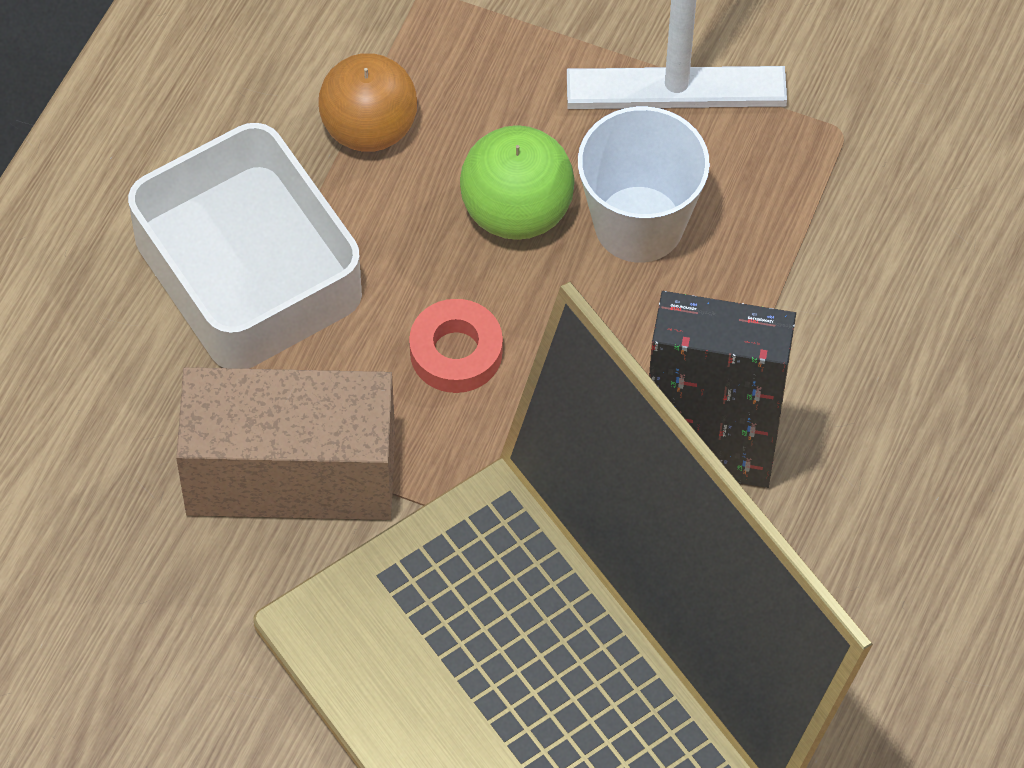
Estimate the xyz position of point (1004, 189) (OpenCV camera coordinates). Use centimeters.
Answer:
(35.6, -14.1, 250.5)

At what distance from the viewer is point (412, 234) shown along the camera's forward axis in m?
2.481

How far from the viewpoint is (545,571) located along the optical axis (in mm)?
2340

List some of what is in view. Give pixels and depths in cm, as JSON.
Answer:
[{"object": "bin", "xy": [246, 246], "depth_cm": 247.2}]

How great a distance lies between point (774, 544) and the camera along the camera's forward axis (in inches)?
84.50

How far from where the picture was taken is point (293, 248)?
8.109ft

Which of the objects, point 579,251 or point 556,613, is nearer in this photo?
point 556,613

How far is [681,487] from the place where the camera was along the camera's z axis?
2.208 m

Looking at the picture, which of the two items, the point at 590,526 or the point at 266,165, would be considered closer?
the point at 590,526

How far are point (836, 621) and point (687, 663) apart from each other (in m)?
0.186

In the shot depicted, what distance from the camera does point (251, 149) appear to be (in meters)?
2.483

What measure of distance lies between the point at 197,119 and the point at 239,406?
11.95 inches

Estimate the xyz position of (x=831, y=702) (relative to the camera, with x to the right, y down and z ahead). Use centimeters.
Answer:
(20.0, 19.9, 216.3)

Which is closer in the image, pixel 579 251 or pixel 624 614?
pixel 624 614

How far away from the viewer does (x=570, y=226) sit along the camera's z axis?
8.153 feet

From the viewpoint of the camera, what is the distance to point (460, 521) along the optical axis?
92.84 inches

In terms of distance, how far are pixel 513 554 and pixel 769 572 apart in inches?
9.56

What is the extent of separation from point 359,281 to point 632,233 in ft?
0.638
